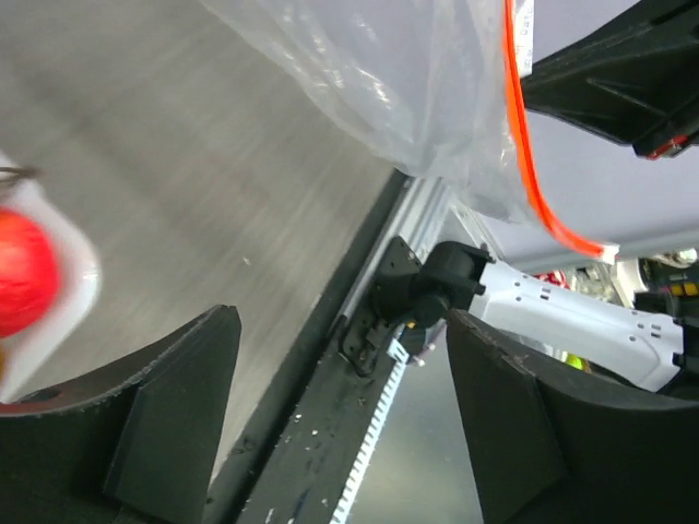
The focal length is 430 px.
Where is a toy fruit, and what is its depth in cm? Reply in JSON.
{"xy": [30, 275], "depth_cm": 20.5}
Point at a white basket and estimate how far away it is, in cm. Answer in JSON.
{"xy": [27, 348], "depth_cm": 21.7}
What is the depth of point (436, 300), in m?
0.457
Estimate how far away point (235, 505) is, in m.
0.395
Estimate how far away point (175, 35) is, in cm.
42.8
